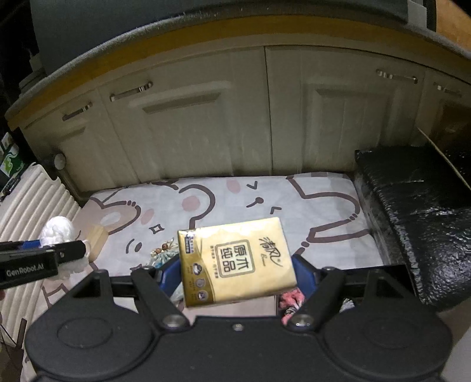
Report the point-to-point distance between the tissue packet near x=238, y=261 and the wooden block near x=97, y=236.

Just about 0.43 m.

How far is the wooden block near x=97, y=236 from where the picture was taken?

Somewhere near 0.41 m.

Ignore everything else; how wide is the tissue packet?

My estimate is 0.06 m.

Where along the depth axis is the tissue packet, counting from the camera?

0.12 m from the camera.

